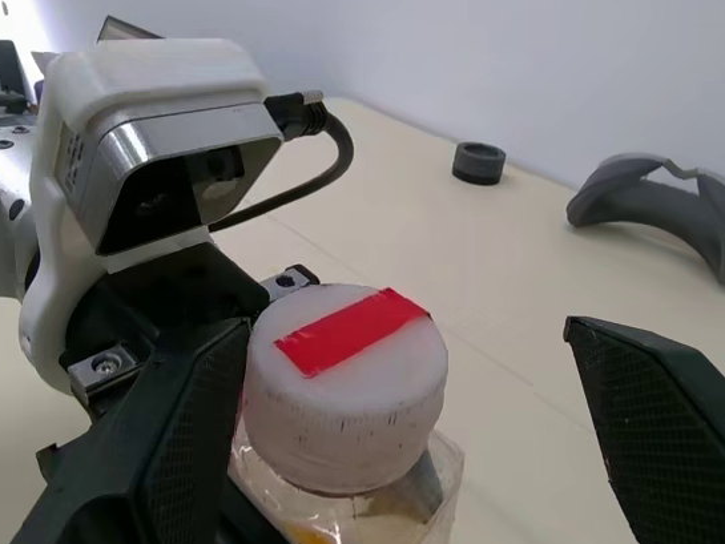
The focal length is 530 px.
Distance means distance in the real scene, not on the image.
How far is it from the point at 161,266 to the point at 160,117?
0.058 m

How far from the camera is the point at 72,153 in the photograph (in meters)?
0.109

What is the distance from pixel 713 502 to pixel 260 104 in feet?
0.363

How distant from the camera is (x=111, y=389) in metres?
0.128

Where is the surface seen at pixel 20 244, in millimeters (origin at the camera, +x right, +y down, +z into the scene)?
(-112, -9, 169)

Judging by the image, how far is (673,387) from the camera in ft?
0.231

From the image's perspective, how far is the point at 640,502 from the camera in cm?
7.7

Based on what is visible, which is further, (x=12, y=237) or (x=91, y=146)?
(x=12, y=237)

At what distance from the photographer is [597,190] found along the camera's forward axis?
21.12 inches

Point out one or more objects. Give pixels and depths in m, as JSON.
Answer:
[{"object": "cap", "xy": [343, 386], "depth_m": 0.093}]

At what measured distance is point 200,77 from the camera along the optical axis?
11.2 cm

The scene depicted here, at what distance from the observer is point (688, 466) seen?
0.067 meters

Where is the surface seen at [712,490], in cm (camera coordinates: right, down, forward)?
(4.3, 2.7, 6.3)

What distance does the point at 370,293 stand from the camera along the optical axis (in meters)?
0.114

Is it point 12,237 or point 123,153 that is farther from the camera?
point 12,237

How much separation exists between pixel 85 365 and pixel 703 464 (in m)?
0.130

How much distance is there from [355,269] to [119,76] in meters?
0.359
